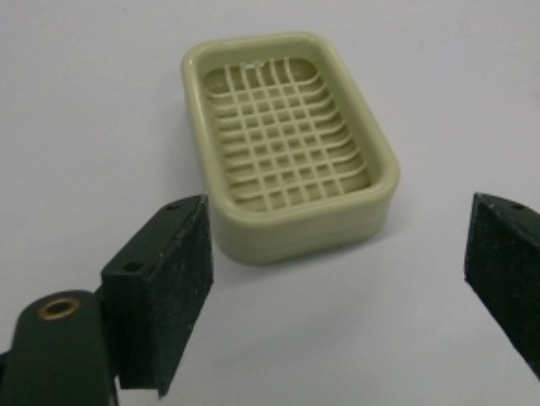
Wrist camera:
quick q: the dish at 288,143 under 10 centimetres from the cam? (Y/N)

N

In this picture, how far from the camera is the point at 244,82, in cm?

22.8

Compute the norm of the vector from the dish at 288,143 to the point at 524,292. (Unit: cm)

14.3

